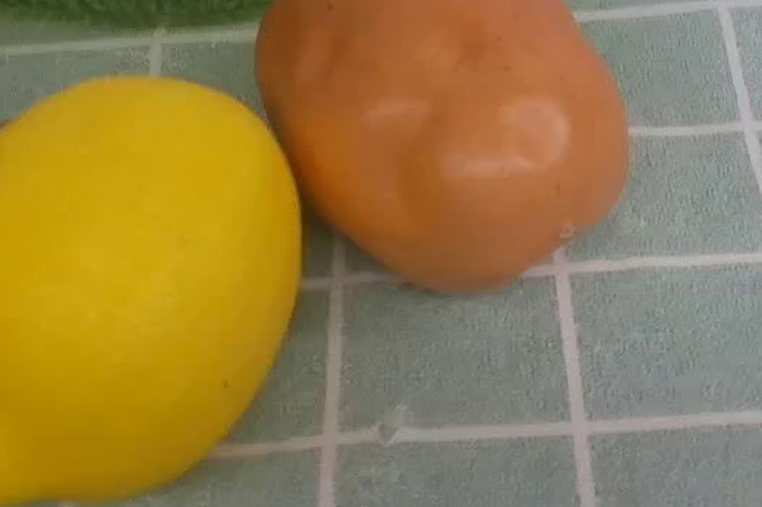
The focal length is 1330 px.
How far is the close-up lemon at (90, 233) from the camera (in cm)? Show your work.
Actual span ~ 7.3 cm
Endpoints: (80, 84), (108, 498)
Apparent span = sqrt((108 - 80)**2 + (498 - 84)**2) = 415 px
Distance = focal length * actual span / apparent span = 1330 * 7.3 / 415 = 23.4 cm
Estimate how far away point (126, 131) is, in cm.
23.2
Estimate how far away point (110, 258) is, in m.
0.21
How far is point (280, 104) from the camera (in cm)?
26.7
